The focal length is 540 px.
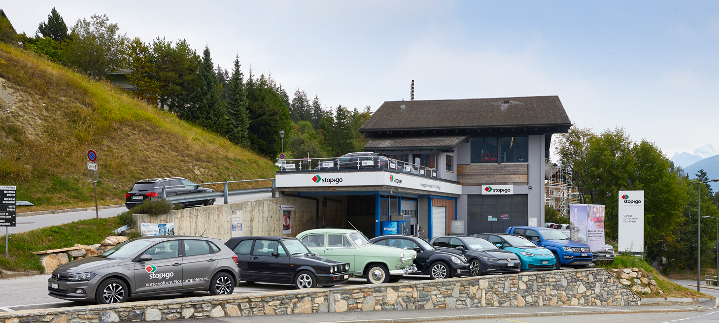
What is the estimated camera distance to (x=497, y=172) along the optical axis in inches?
1343

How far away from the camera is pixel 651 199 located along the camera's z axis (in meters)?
51.3

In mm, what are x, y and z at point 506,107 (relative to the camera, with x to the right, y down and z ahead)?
(10397, -3850, 37792)

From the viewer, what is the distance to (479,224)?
33888 millimetres

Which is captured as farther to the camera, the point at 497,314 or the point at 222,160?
the point at 222,160

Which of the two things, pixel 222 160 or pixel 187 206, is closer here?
pixel 187 206

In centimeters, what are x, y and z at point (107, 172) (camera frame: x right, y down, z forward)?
(-1534, 68, 3354)

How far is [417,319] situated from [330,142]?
67459mm

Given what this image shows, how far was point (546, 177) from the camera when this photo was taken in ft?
241

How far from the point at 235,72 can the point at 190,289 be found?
46.5 metres

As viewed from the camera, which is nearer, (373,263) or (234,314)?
(234,314)

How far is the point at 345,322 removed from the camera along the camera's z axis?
1171 cm

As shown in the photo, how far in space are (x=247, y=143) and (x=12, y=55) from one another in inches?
791

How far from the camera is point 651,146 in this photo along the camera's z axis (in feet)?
175

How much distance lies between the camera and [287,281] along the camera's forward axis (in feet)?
46.9

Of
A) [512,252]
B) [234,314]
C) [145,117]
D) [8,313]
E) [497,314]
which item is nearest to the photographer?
[8,313]

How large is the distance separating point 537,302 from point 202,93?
136 ft

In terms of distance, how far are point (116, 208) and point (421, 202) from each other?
52.0ft

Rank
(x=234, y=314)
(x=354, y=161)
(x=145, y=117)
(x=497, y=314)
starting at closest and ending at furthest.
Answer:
(x=234, y=314) → (x=497, y=314) → (x=354, y=161) → (x=145, y=117)

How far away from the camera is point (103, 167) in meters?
33.8

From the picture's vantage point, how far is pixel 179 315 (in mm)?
10847

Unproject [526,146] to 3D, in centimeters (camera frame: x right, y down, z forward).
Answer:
(1068, -96, 3414)

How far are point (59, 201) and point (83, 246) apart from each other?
12.0m
